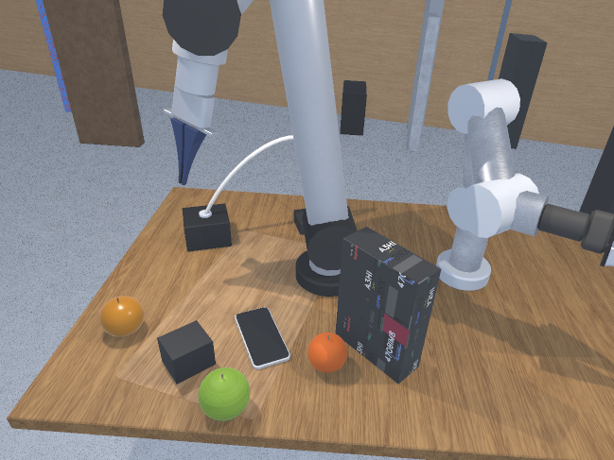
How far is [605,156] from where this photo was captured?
1950 mm

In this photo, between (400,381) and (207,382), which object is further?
(400,381)

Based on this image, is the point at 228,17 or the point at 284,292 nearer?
the point at 228,17

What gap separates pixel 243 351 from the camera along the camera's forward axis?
2.768 feet

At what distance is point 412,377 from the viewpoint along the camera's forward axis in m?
0.80

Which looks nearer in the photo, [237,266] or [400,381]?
[400,381]

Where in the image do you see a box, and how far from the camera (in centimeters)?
(385, 301), 73.5 centimeters

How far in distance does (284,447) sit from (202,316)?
312 mm

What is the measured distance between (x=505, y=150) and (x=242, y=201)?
0.74 m

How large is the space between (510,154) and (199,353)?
0.63 m

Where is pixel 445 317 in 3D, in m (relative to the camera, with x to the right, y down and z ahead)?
(0.282, 0.180, 0.926)

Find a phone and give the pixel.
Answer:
(262, 338)

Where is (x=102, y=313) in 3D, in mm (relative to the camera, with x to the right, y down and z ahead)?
(-363, 149, 841)

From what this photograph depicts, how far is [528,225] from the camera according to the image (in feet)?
2.37

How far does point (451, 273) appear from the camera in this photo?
3.257ft

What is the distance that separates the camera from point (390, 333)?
2.477 feet

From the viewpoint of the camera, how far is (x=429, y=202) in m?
2.55

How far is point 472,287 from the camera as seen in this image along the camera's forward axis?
98.9cm

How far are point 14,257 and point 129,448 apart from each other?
3.810 ft
